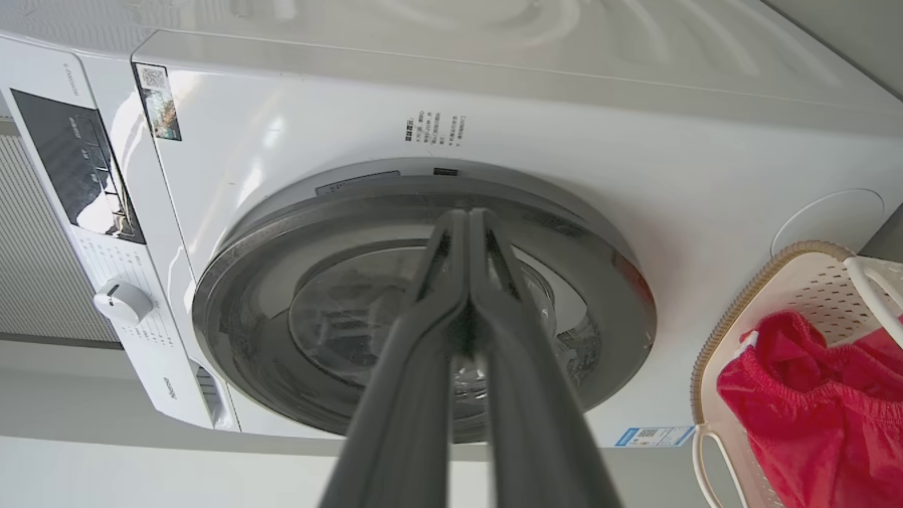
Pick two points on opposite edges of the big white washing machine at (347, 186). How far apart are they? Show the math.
Real span ≈ 80.3 cm
Edge pixels: (29, 150), (862, 245)
Span in the image = √((862 - 29)² + (245 - 150)²) = 838 px
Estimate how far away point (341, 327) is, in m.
0.59
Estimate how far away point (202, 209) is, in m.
0.47
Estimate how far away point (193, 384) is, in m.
0.63
